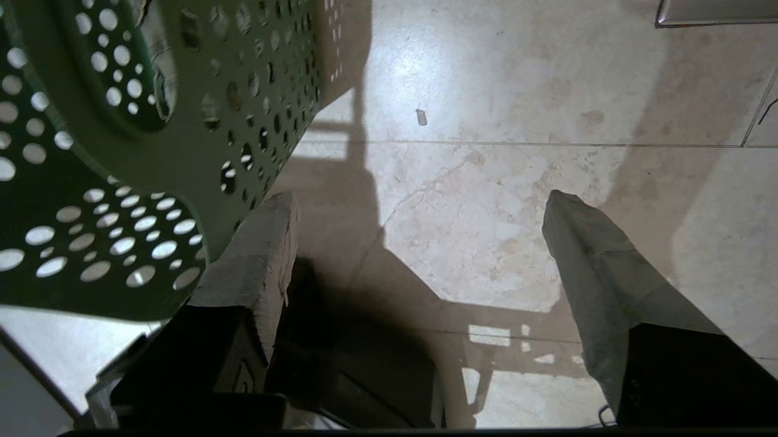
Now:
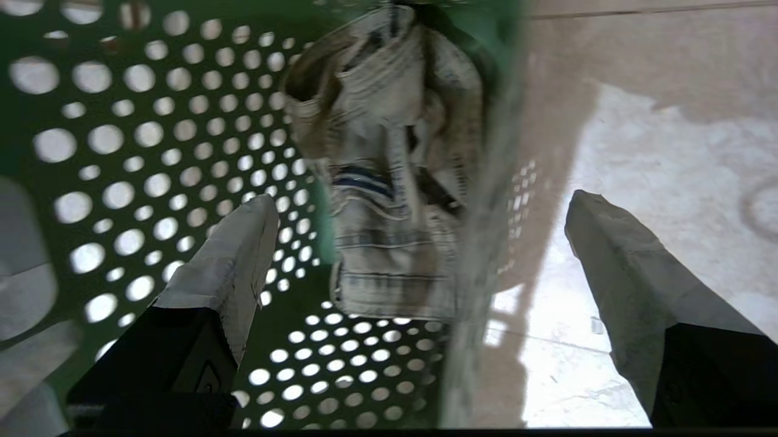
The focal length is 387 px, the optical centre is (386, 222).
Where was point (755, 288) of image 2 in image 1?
[532, 52]
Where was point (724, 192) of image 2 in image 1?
out of view
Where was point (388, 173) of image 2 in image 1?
out of view
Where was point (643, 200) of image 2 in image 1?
out of view
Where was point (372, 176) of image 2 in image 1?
out of view
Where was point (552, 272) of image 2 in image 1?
[375, 71]
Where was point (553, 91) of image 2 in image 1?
out of view
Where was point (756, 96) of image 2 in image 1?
out of view
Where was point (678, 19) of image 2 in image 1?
out of view
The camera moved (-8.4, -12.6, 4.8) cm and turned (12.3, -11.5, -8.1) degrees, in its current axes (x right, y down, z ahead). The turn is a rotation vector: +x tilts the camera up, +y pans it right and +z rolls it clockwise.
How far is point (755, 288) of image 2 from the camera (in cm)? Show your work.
In image 1: (532, 52)
Lens distortion: too large to triangulate
Depth by eye ~ 34.6 cm
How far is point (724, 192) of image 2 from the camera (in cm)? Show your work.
In image 1: out of view, so can't triangulate
Depth by eye ~ 33.2 cm
